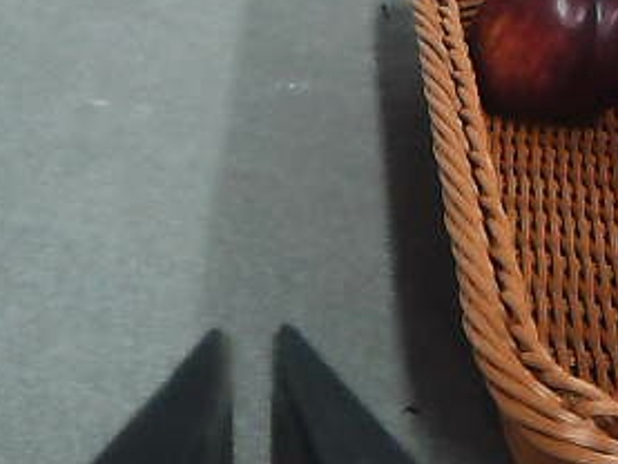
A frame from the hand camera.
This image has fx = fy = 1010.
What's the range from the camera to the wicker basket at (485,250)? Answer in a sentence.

Looking through the camera, the wicker basket at (485,250) is about 248mm away.

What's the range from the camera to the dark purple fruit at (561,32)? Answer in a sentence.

Looking through the camera, the dark purple fruit at (561,32) is about 364mm away.

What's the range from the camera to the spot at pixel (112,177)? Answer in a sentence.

Looking through the camera, the spot at pixel (112,177) is about 332mm away.

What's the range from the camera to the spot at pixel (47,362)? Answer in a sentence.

Looking through the camera, the spot at pixel (47,362) is about 267mm away.

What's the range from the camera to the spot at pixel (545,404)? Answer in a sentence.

Looking through the camera, the spot at pixel (545,404) is about 209mm away.

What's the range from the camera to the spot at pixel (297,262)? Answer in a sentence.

Looking through the camera, the spot at pixel (297,262) is about 319mm away.

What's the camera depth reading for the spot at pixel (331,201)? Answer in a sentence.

From the viewpoint of this photo, the spot at pixel (331,201) is 346mm away.

